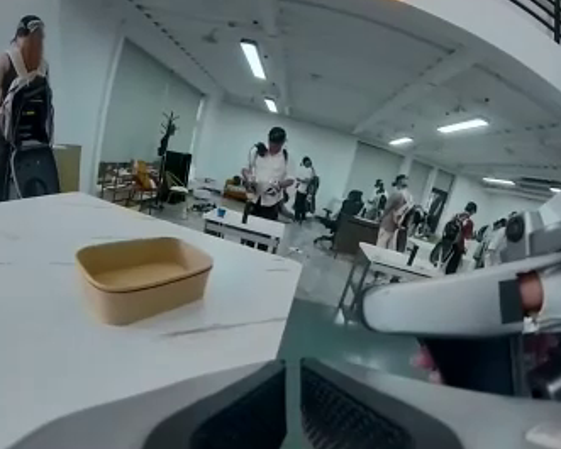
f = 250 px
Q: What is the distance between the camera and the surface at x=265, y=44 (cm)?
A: 317.1 centimeters or so.
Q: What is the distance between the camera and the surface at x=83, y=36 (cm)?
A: 207.4 centimeters or so.
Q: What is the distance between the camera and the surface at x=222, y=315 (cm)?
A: 32.3 centimeters or so.
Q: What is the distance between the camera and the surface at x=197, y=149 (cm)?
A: 501.0 centimeters or so.
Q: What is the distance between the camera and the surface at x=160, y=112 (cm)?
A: 420.6 centimeters or so.
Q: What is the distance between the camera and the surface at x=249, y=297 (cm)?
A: 38.9 centimeters or so.
